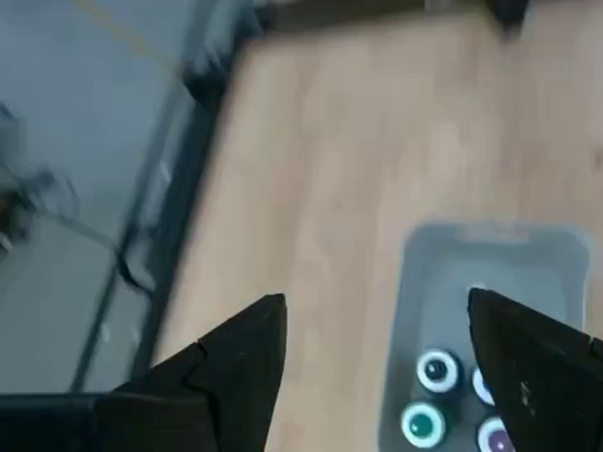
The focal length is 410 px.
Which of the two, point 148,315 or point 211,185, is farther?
point 211,185

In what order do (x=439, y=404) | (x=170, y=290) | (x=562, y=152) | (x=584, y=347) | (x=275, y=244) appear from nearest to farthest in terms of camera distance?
(x=584, y=347)
(x=439, y=404)
(x=562, y=152)
(x=275, y=244)
(x=170, y=290)

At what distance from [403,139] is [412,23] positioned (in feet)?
0.554

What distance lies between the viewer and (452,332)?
1.173 feet

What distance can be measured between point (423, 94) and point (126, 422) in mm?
478

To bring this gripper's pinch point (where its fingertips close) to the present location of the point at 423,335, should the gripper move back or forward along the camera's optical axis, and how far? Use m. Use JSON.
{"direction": "forward", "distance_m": 0.259}

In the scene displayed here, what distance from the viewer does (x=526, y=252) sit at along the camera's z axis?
353 mm

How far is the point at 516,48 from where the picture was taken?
16.85 inches

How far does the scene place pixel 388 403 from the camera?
1.085 ft

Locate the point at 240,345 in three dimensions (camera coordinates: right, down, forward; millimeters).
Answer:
(-11, 22, 74)

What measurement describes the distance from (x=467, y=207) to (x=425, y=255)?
0.064m

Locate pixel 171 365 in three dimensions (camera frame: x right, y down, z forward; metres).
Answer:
(-0.021, 0.023, 0.068)

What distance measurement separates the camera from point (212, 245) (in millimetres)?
516

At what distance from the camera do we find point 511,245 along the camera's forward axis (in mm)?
361

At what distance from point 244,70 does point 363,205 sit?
29.9cm

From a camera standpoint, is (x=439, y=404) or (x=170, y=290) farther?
(x=170, y=290)

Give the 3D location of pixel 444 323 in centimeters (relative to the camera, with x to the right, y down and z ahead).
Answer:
(13.2, 9.0, 36.3)

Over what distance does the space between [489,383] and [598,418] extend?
0.035m

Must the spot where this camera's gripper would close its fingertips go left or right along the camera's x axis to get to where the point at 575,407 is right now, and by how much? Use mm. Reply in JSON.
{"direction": "right", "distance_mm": 25}

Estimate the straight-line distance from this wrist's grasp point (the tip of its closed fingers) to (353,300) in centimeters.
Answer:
31.0

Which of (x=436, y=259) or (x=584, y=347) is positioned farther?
(x=436, y=259)

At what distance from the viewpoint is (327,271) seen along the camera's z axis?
43.5 cm

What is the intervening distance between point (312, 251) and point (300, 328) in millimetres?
84

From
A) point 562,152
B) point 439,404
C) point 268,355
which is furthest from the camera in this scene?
point 562,152

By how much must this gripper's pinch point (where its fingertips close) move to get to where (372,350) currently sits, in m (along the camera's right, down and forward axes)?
(0.049, 0.100, 0.277)

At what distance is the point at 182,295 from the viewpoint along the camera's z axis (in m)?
0.509

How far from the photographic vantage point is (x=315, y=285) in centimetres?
43.5
